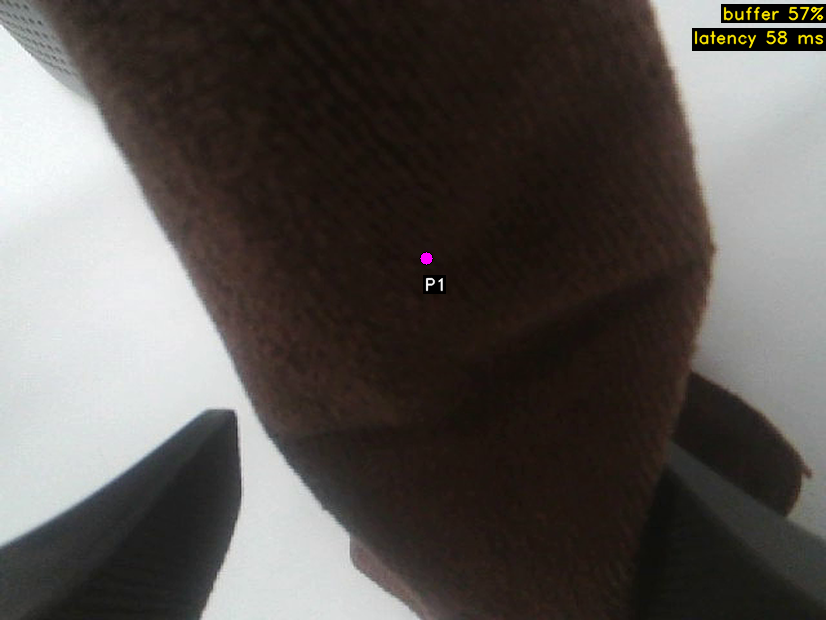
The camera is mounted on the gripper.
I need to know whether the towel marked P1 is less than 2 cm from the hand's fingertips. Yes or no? no
